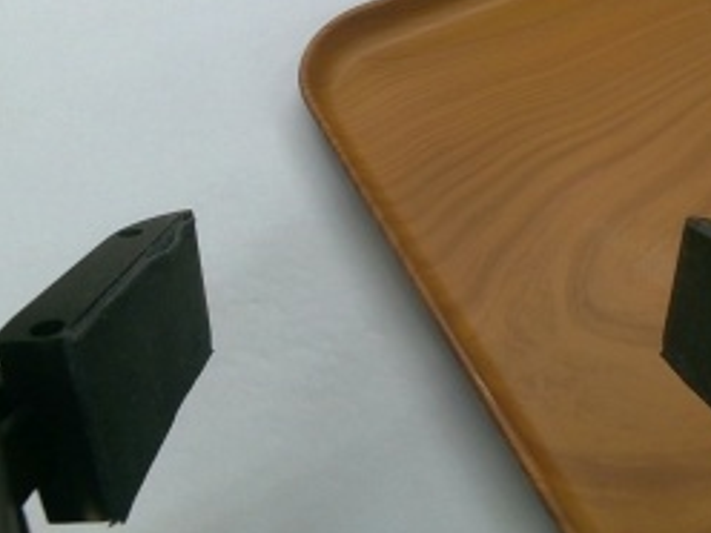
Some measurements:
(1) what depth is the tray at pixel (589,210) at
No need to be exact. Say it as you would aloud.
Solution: seventeen centimetres
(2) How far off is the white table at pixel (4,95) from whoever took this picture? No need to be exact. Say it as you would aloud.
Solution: twenty-three centimetres
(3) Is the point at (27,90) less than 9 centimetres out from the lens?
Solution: no
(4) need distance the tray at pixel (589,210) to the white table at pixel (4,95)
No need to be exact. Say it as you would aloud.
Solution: twenty centimetres
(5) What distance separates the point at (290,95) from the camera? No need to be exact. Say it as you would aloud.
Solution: twenty-one centimetres
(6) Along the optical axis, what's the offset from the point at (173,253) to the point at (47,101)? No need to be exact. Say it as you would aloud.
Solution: thirteen centimetres
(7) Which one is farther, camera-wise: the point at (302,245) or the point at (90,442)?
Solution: the point at (302,245)
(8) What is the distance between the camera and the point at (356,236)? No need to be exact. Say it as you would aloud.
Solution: eighteen centimetres
